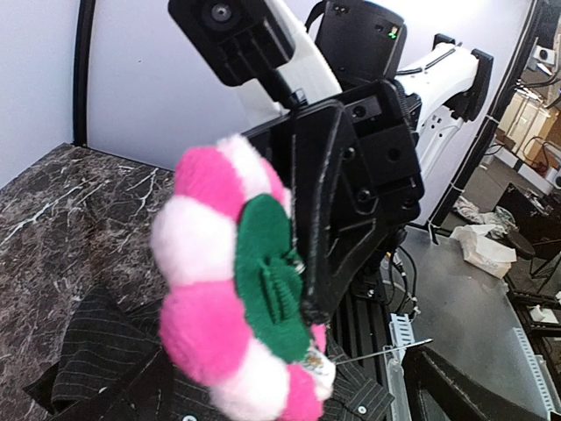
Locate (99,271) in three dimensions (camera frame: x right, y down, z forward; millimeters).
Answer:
(-272, 96, 401)

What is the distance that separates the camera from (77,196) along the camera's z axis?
20.11 inches

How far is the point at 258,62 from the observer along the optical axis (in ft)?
0.369

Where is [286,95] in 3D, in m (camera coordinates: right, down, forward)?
(0.004, -0.053, 0.135)

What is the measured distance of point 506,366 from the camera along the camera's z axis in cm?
43.4

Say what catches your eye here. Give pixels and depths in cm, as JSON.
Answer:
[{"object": "green disc", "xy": [267, 272], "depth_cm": 6.0}, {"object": "thin metal pin", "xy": [387, 352], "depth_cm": 42.4}]

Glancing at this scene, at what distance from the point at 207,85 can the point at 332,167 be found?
1.963 ft

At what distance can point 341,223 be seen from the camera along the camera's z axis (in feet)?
0.429

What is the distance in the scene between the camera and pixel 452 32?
0.495m

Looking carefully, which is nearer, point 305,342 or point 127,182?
point 305,342

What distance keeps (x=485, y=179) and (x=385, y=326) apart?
428.1 cm

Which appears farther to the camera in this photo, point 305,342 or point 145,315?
point 145,315

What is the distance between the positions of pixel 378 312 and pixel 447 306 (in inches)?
7.50

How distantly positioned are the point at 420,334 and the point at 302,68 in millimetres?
510

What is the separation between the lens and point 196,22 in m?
0.099

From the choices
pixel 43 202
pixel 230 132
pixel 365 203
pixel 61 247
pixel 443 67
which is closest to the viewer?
pixel 365 203

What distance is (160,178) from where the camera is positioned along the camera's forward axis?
25.21 inches

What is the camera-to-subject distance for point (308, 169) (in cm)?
10.0
